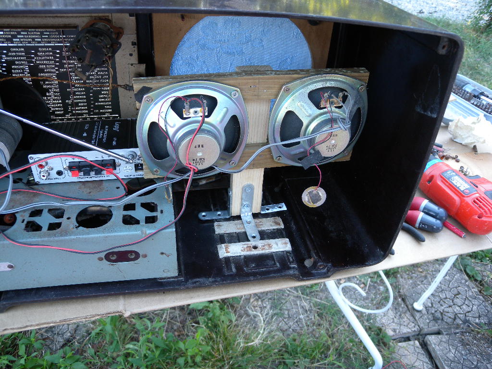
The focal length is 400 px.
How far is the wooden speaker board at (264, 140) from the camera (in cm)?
47.7
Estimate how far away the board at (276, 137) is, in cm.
47.7
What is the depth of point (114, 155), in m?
0.34
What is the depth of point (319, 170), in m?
0.42
